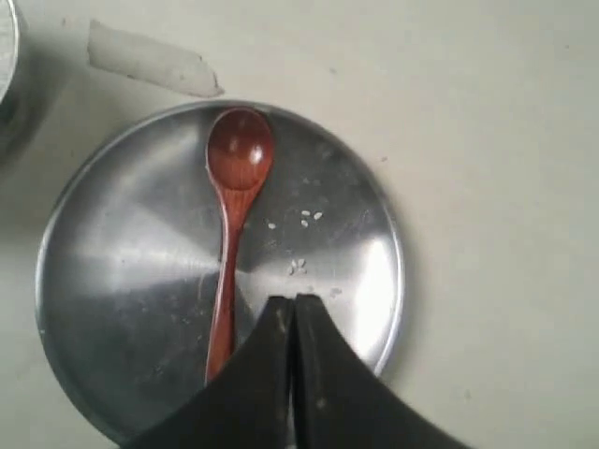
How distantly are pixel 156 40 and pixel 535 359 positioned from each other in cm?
31.4

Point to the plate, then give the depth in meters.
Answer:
(130,282), 0.264 meters

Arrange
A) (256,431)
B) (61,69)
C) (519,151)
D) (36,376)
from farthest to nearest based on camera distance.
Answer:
(519,151)
(61,69)
(36,376)
(256,431)

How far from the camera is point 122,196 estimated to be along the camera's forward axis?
0.882 feet

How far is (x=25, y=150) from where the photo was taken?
0.912 feet

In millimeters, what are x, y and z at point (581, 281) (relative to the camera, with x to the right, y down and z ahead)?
(185, 49, 304)

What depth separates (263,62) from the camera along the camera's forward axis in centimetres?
31.1

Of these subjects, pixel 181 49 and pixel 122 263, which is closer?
pixel 122 263

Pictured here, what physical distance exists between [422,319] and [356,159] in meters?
0.11

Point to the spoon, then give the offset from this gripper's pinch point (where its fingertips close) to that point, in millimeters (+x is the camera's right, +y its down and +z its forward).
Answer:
(239, 179), offset (-36, -48, 161)

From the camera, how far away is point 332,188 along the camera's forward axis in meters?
0.29

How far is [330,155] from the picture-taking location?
286mm

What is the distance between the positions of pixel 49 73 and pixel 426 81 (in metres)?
0.25

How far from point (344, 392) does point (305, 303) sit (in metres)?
0.04

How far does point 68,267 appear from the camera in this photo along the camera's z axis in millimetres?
254

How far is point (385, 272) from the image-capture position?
10.93 inches

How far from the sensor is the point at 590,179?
323mm

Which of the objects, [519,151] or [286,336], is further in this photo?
[519,151]

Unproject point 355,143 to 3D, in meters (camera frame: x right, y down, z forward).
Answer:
(0.038, -0.041, 0.306)
